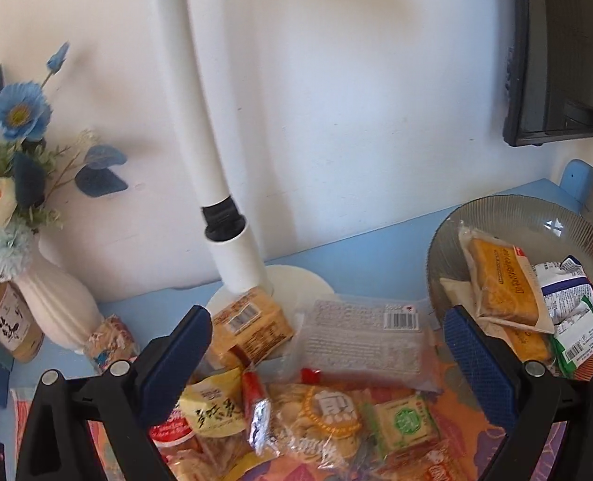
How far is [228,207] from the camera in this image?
243 millimetres

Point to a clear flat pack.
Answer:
(364,341)

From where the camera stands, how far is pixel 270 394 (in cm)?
19.8

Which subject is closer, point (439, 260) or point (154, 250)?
point (439, 260)

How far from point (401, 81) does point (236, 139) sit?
192 mm

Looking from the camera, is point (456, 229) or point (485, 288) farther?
point (456, 229)

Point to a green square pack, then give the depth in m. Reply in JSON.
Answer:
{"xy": [404, 423], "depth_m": 0.177}

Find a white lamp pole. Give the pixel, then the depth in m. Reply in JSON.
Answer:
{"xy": [196, 107], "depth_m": 0.182}

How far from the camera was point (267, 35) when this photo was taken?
216mm

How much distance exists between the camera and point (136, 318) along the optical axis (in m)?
0.341

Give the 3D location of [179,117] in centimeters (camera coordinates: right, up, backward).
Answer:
(-8.6, 8.6, -18.1)

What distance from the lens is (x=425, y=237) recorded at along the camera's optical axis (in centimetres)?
36.3

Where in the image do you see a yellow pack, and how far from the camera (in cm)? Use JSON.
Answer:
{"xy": [217, 406], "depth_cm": 17.9}

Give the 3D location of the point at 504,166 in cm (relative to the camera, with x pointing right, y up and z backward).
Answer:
(34.5, 12.2, -37.8)

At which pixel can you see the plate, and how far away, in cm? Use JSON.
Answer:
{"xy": [514, 205], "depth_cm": 27.0}

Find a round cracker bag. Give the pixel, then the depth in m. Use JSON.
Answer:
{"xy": [322, 416], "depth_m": 0.182}

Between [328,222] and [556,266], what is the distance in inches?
11.30

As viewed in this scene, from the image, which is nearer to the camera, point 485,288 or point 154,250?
point 485,288

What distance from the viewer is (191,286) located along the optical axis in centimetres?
37.5

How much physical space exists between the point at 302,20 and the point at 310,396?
0.323 m

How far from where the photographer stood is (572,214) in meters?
0.230

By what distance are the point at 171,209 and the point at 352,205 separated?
0.223 meters

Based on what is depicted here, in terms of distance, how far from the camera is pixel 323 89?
0.262 metres
